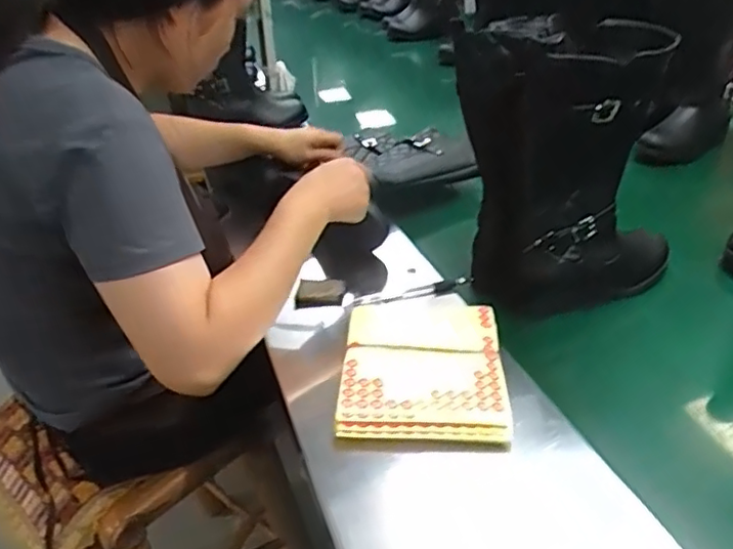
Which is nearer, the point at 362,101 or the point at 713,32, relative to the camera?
the point at 713,32

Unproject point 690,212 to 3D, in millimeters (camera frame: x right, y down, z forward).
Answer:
(621, -119, 1204)

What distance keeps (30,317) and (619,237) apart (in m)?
0.672

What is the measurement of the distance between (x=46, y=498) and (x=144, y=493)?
0.149 metres

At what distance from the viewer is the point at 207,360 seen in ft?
2.018

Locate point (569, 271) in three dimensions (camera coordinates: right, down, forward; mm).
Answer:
(249, -3, 768)

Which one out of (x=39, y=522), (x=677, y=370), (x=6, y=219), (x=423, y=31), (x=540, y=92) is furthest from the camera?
(x=423, y=31)

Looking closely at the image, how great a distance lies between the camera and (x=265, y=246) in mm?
684

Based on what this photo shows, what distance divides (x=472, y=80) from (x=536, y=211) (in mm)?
169

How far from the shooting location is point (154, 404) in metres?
0.768

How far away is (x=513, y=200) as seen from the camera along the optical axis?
0.741m

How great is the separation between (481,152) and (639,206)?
20.52 inches

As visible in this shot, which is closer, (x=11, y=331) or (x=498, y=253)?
(x=11, y=331)

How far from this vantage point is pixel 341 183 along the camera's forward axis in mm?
759

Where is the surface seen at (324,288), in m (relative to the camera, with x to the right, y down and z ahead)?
(-0.054, 0.018, 0.798)

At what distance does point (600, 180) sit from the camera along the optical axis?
72.5cm

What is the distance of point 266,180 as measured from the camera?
0.967 meters

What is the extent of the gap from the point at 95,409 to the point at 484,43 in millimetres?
628

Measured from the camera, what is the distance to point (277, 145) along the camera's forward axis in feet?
3.229

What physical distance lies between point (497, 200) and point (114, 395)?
20.25 inches

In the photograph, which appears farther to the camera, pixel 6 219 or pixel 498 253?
pixel 498 253

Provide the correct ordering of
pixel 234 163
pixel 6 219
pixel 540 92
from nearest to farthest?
1. pixel 6 219
2. pixel 540 92
3. pixel 234 163

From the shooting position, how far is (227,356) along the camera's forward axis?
24.67 inches
